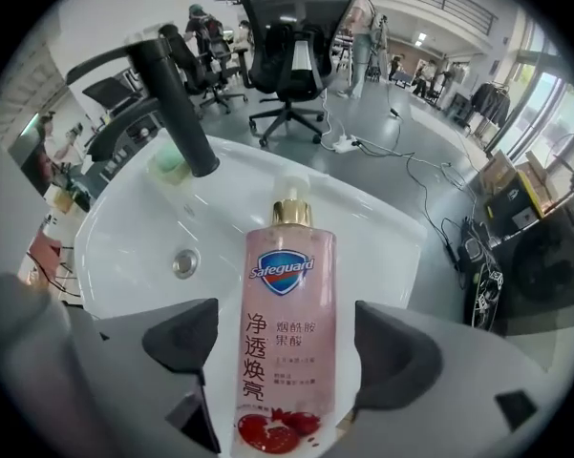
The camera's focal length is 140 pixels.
Order the surface at [331, 137] and the surface at [190, 144] by distance to the camera: which is closest? The surface at [190, 144]
Which is closer: the surface at [231, 114], the surface at [170, 161]? The surface at [170, 161]
How far does the surface at [271, 167] lie from the point of view of this shot? Round it. Spell it out. Eight inches
the depth at the surface at [198, 134]? Round it. Spell it out. Six inches
How far does the surface at [308, 103] lie from the point of view of this shot? Round it. Spell it out. Fifty-five inches
